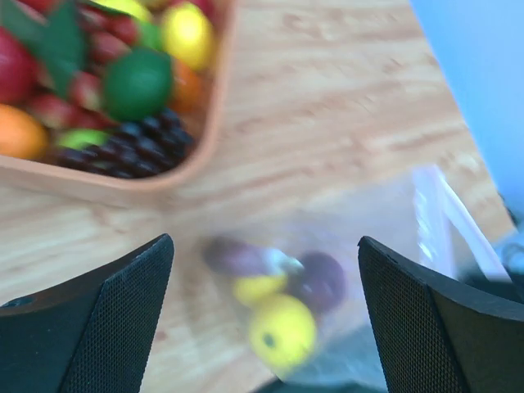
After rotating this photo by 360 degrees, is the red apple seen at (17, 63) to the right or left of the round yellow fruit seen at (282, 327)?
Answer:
Left.
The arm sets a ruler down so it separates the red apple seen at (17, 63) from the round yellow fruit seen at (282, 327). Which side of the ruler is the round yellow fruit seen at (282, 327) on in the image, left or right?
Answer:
Right.
